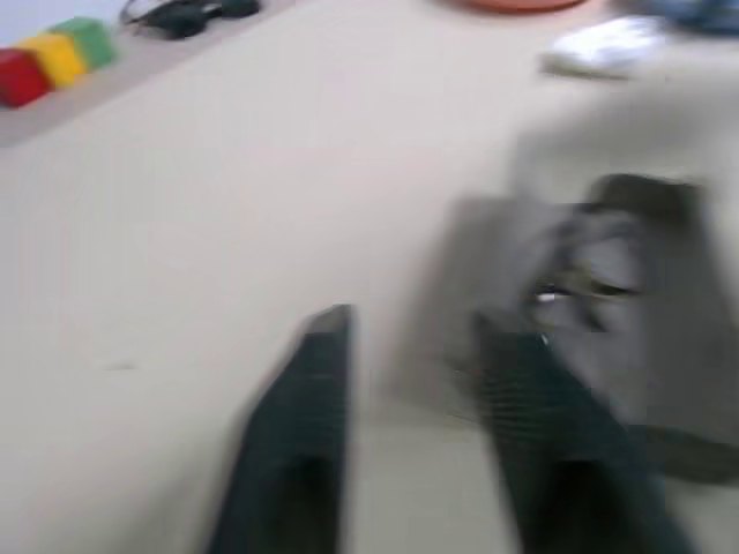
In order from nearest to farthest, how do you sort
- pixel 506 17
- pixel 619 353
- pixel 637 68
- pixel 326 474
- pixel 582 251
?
pixel 326 474 < pixel 619 353 < pixel 582 251 < pixel 637 68 < pixel 506 17

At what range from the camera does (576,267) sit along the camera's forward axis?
0.740 feet

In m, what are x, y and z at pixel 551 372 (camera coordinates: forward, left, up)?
(0.070, -0.028, -0.014)

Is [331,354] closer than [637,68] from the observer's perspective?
Yes

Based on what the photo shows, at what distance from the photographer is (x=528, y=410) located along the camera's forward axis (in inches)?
2.60

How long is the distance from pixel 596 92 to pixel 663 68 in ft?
0.230

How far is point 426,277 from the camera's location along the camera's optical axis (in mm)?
237

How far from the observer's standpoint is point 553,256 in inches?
9.16

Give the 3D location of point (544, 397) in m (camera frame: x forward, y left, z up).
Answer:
(0.066, -0.025, -0.017)

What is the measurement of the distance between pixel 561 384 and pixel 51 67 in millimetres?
568

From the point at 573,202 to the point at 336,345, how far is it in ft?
0.756

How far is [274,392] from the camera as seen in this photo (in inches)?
2.66

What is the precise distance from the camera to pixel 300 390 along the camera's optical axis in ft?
0.220

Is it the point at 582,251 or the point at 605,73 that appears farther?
the point at 605,73

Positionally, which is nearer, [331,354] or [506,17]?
[331,354]

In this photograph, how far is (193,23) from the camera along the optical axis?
536 mm

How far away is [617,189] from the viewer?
24.1 centimetres

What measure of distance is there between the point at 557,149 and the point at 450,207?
94 mm

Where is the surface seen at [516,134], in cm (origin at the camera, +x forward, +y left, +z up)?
(32.0, -10.3, 10.1)

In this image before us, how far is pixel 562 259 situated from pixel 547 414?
185 mm

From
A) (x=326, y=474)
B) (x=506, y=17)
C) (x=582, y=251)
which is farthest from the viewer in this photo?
(x=506, y=17)

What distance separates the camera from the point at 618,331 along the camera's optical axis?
0.196 meters

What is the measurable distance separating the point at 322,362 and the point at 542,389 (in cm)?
3.3
